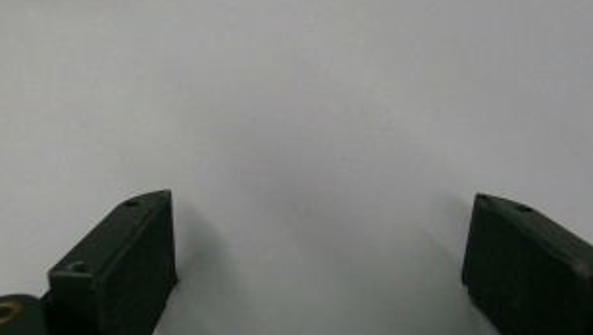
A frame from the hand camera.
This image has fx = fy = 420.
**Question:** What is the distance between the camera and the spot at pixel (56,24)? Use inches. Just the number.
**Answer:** 5.5

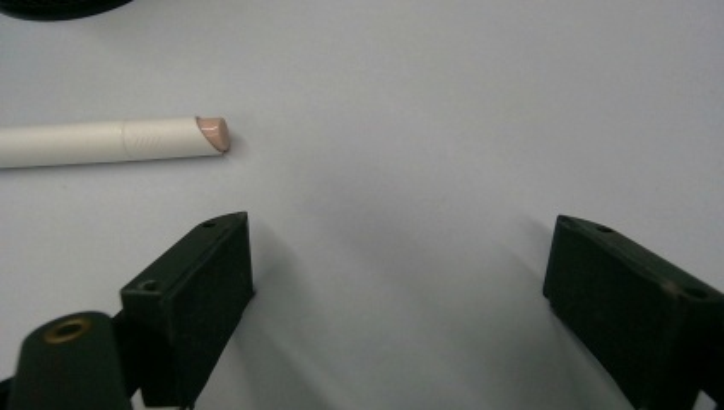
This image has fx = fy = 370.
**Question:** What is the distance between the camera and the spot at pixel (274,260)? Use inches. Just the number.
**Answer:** 4.1

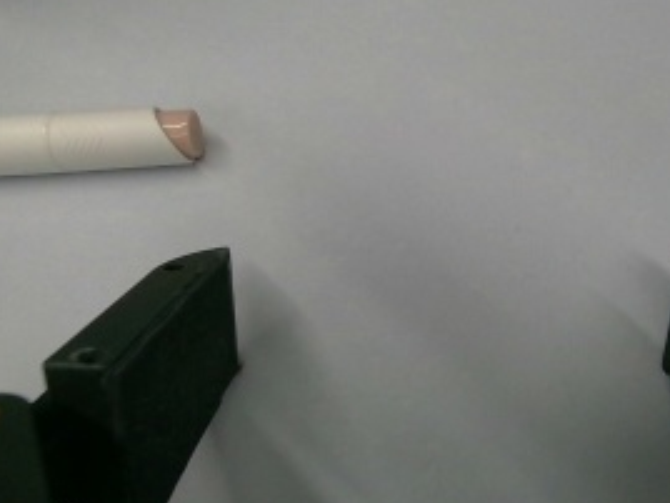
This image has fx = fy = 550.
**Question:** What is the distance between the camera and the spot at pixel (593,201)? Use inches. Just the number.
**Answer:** 4.4

